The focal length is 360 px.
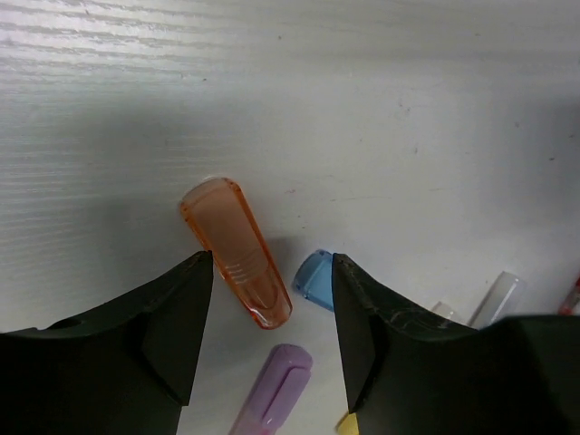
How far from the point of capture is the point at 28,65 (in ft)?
0.391

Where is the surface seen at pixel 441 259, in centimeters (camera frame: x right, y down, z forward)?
(10.6, 2.6, 23.6)

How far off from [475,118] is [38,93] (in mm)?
216

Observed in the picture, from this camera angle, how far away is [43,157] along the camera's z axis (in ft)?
0.424

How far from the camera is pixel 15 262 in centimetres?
13.7

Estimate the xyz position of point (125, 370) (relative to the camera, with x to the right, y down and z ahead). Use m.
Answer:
(-0.031, 0.030, 0.070)

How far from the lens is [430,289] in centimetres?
24.1

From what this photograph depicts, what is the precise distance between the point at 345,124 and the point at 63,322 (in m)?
0.144

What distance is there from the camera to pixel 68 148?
0.431 feet

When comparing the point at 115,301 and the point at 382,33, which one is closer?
the point at 115,301

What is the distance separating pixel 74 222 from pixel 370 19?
0.156 metres

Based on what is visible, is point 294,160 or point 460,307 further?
point 460,307

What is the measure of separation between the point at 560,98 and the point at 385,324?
24.9 centimetres

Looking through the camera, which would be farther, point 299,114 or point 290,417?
point 290,417

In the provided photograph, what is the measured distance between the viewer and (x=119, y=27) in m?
0.126

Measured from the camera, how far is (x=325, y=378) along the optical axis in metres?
0.227

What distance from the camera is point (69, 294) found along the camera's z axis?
148 mm

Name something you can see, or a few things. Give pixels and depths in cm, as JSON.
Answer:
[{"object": "orange highlighter", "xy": [237, 255], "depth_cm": 16.2}]
